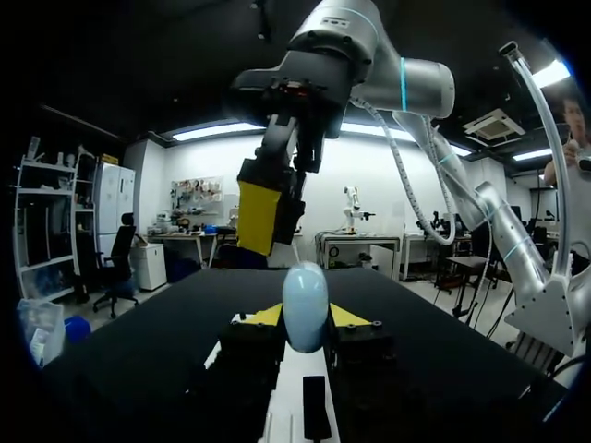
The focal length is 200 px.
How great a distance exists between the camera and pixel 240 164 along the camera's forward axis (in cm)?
307.7

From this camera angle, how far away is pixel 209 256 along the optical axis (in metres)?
2.93

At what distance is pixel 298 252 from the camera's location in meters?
3.14

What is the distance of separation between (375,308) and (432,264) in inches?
144.76

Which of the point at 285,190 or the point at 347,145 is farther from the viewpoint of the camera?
the point at 347,145

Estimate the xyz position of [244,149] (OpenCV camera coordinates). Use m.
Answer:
(-1.140, -1.471, 3.079)

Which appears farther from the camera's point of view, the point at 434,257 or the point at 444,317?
the point at 434,257

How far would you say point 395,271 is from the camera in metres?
2.59

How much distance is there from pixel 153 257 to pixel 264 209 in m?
2.90

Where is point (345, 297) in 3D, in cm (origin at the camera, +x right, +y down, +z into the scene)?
(9.2, 16.4, 46.4)

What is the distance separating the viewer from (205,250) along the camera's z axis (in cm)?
292.0

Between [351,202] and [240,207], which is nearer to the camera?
[240,207]

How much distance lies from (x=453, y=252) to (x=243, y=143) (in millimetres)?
4240

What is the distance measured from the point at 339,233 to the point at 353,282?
2.13 m

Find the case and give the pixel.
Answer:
(305,305)

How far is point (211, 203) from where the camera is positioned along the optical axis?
305.6 centimetres

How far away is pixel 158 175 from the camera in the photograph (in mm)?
2886

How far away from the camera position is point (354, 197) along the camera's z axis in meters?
2.72
